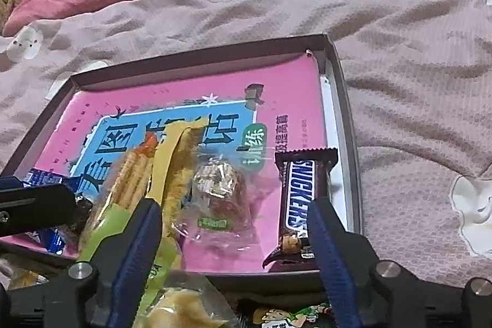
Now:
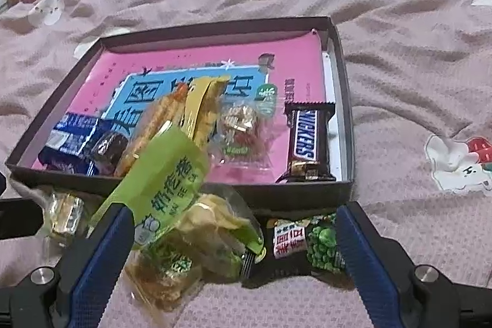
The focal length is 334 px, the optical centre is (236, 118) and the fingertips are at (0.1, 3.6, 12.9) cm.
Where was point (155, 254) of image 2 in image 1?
out of view
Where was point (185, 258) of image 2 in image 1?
out of view
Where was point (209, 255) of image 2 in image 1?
out of view
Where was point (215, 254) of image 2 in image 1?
out of view
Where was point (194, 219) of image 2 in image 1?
[156, 327]
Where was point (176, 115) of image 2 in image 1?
[143, 175]
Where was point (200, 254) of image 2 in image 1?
out of view
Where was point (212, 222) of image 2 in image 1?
out of view
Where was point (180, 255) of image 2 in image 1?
out of view
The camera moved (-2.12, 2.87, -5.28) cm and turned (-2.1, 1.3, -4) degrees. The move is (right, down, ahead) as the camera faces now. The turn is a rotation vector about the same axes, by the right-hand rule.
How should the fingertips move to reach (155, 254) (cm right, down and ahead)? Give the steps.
Match in image 1: out of view, so can't triangulate
Depth: about 18.6 cm
Right of the camera: about -4.9 cm
Down from the camera: about 8.2 cm
Offset = (right, down, depth) - fingertips = (-4.9, 8.2, 18.6) - (0.1, 3.6, 12.9) = (-5.0, 4.6, 5.7) cm
Between the fingers? no
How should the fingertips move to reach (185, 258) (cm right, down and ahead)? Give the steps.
Match in image 1: out of view, so can't triangulate
Depth: about 18.9 cm
Right of the camera: about -3.1 cm
Down from the camera: about 8.5 cm
Offset = (right, down, depth) - fingertips = (-3.1, 8.5, 18.9) - (0.1, 3.6, 12.9) = (-3.2, 4.9, 6.0) cm
Between the fingers? no
